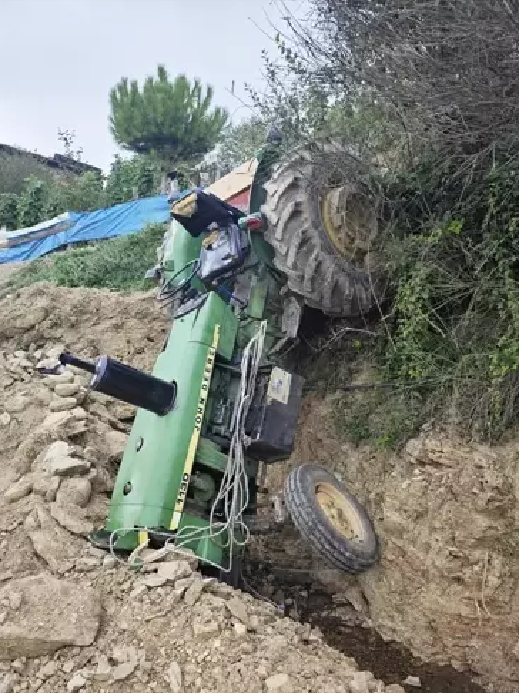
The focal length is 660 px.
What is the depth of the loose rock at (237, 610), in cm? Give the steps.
Edge pixels: (226, 600), (249, 623)
Actual size ≈ 14.6 cm
Apparent size = sqrt((249 - 226)^2 + (623 - 600)^2) = 33 px
Depth = focal length * actual size / apparent size = 660 * 14.6 / 33 = 292.0 cm
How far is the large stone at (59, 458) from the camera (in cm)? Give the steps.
Edge pixels: (34, 464), (90, 467)
Actual size ≈ 34.5 cm
Apparent size = sqrt((90 - 34)^2 + (467 - 464)^2) = 56 px
Depth = focal length * actual size / apparent size = 660 * 34.5 / 56 = 406.6 cm
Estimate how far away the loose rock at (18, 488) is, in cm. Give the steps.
Edge pixels: (5, 501), (32, 480)
Actual size ≈ 20.4 cm
Apparent size = sqrt((32 - 5)^2 + (501 - 480)^2) = 34 px
Depth = focal length * actual size / apparent size = 660 * 20.4 / 34 = 396.0 cm
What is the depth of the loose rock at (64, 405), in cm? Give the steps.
Edge pixels: (49, 405), (77, 403)
Actual size ≈ 20.6 cm
Apparent size = sqrt((77 - 49)^2 + (405 - 403)^2) = 28 px
Depth = focal length * actual size / apparent size = 660 * 20.6 / 28 = 485.6 cm
